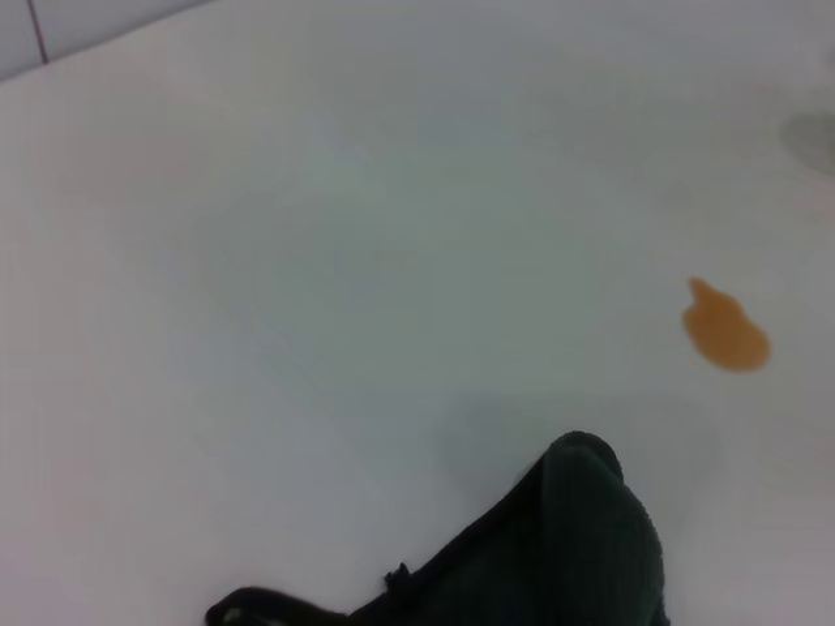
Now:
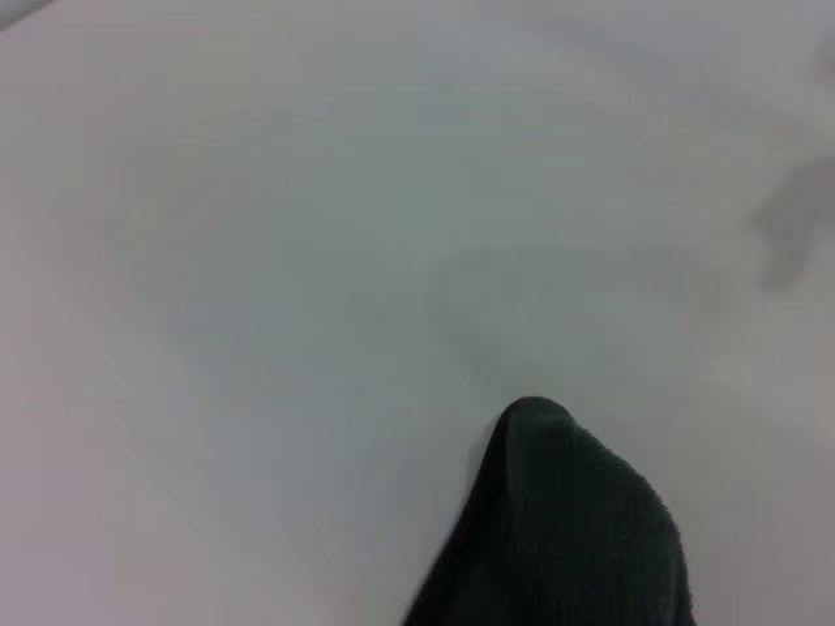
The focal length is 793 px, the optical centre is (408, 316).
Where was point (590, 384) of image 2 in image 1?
[621, 206]
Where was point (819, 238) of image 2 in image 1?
[774, 152]
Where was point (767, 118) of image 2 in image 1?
[745, 89]
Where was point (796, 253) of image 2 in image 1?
[758, 158]
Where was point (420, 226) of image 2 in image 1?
[514, 123]
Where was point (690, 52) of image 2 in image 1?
[695, 50]
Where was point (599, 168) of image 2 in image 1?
[631, 105]
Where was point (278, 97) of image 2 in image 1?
[420, 50]
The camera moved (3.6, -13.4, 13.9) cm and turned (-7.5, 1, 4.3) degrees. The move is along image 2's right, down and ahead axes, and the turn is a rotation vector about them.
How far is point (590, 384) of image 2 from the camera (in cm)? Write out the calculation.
In image 1: (621, 206)
Lens distortion: small
Corrected for the turn = (621, 206) rotated by (7.5, -1, -4.3) degrees = (599, 83)
Disparity in y = 83 − 384 = -301 px
Pixels from centre = 83 − 316 = -233 px
Depth = (focal length × move down − pixels from centre × move ahead) / disparity = (793 × (-13.4) − (-233) × 13.9) / (-301) = (-10626.2 − (-3238.7)) / (-301) = -7387.5 / (-301) = 24.5 cm
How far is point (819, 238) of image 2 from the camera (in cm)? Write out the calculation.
In image 1: (774, 152)
Lens distortion: small
Corrected for the turn = (774, 152) rotated by (7.5, -1, -4.3) degrees = (754, 14)
Disparity in y = 14 − 238 = -224 px
Pixels from centre = 14 − 316 = -302 px
Depth = (focal length × move down − pixels from centre × move ahead) / disparity = (793 × (-13.4) − (-302) × 13.9) / (-224) = (-10626.2 − (-4197.8)) / (-224) = -6428.4 / (-224) = 28.7 cm
